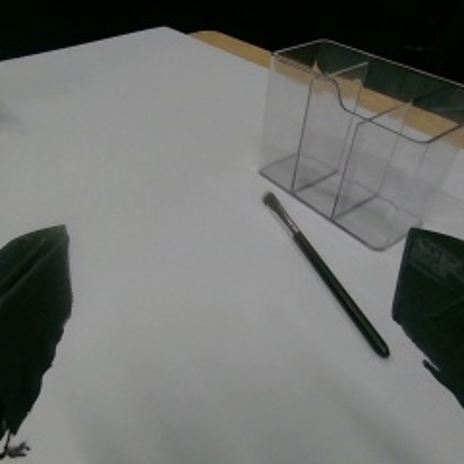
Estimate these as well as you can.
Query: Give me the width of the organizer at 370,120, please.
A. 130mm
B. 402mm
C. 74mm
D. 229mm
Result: A
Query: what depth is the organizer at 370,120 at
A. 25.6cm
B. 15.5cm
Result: A
